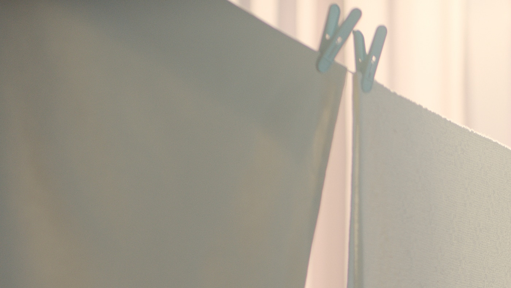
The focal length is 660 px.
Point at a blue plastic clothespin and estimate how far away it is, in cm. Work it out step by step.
Pixel: (335, 36)
Opposite edges: (319, 70), (355, 8)
Size in pixels = sqrt((355 - 319)^2 + (70 - 8)^2) = 72 px
Physical size: about 7.2 cm
Depth = focal length * physical size / size in pixels = 660 * 7.2 / 72 = 66.0 cm
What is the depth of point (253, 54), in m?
0.623
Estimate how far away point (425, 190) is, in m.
0.725
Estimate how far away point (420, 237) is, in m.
0.706
